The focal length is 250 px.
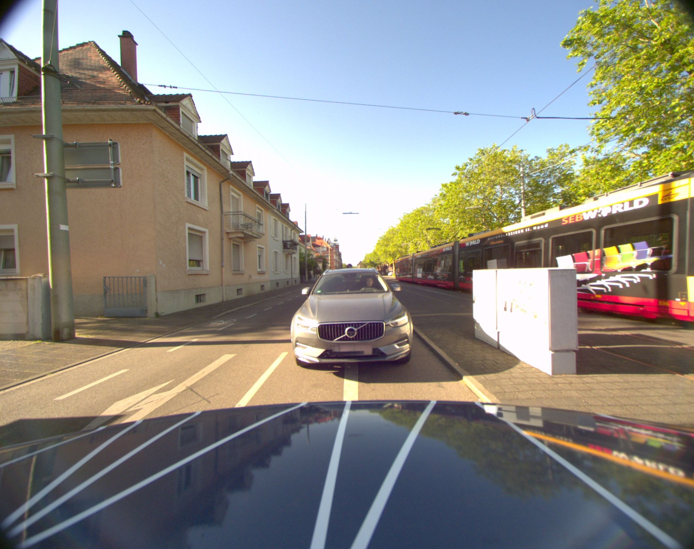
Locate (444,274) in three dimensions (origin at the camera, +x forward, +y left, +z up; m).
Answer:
(17.92, -7.03, 0.02)

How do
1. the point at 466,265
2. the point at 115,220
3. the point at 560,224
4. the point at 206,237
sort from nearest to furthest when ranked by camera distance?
the point at 560,224 → the point at 115,220 → the point at 206,237 → the point at 466,265

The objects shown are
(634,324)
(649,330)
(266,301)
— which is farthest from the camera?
(266,301)

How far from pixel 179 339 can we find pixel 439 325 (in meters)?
7.31

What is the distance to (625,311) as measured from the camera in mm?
6321

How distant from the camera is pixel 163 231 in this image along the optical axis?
9.82 meters

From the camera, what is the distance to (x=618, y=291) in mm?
6277

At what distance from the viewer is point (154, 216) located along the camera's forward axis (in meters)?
9.40

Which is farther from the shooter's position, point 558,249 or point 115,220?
point 115,220

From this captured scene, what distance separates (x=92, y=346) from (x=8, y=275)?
7681mm

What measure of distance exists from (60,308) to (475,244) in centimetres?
1577

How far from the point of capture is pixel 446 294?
618 inches

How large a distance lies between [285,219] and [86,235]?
17484 mm

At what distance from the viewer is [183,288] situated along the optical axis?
1089 cm

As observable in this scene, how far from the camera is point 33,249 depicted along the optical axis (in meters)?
9.35

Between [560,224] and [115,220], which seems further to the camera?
[115,220]

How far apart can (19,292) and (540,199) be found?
3666cm

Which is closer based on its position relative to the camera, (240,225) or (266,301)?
(266,301)

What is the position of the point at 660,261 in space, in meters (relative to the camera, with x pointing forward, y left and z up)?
(5.43, -6.88, 0.30)

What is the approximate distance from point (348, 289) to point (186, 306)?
27.0 feet

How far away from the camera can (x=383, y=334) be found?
3423 mm

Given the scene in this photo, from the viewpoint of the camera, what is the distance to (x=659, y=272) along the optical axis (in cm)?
545

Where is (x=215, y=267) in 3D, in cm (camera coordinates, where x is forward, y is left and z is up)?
(1339, 703, 35)
